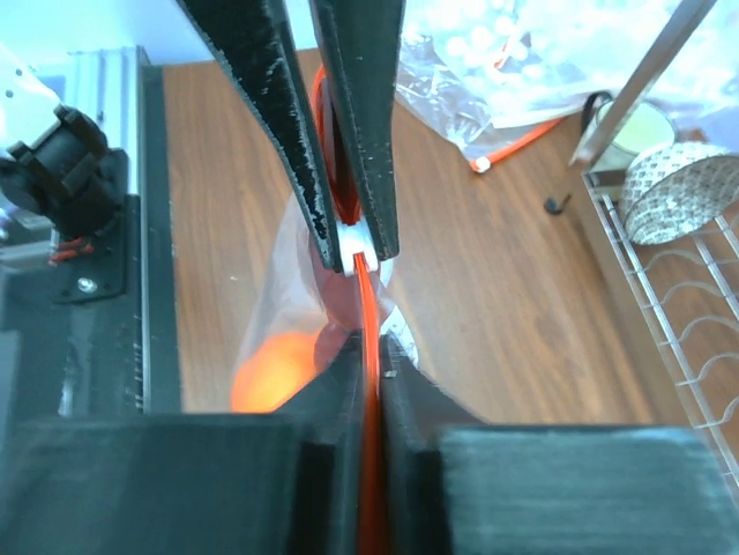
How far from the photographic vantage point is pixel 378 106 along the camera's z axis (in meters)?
0.092

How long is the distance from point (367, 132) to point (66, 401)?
444 millimetres

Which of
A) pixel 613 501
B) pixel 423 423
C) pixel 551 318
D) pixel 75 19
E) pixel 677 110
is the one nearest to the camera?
pixel 613 501

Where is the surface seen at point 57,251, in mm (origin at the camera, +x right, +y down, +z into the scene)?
(-336, -35, 469)

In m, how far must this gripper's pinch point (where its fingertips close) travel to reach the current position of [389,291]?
0.334

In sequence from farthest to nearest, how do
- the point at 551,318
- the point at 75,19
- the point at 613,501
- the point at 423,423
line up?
1. the point at 75,19
2. the point at 551,318
3. the point at 423,423
4. the point at 613,501

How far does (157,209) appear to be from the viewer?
20.41 inches

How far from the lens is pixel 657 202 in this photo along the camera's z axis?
1.511ft

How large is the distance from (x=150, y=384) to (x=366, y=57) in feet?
1.399

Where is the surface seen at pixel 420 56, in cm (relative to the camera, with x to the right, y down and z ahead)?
(5.9, -32.1, 63.6)

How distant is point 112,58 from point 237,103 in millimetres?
197

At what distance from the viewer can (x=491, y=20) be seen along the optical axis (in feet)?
2.119

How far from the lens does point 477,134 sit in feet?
1.891

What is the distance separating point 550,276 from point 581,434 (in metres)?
0.499

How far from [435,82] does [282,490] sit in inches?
25.66

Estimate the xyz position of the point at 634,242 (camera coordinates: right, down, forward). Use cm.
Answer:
(27.1, -4.5, 47.8)

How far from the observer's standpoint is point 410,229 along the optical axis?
521 millimetres

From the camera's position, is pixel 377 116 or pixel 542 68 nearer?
pixel 377 116

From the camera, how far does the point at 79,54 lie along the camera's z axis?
2.032ft

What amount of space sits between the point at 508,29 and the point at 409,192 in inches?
12.44

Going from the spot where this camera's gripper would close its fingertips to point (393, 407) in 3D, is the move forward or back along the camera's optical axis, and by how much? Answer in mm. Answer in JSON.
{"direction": "back", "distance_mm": 64}

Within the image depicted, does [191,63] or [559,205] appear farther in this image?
[191,63]

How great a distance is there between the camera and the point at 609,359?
0.459 m

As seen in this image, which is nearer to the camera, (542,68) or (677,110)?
(677,110)

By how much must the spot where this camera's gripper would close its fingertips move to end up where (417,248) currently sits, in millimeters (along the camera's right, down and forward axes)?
(45, -59, 360)

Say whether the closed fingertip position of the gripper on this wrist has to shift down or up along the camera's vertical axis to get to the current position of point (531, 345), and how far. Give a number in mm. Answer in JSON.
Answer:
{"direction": "down", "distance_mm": 44}

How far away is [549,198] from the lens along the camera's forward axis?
548 millimetres
